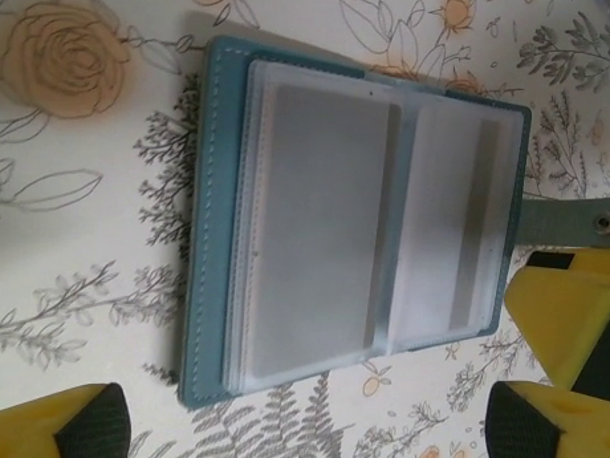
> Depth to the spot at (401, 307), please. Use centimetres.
19 centimetres
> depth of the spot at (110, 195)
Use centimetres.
13 centimetres
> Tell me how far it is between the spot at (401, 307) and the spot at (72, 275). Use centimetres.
11 centimetres
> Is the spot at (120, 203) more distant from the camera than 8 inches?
no
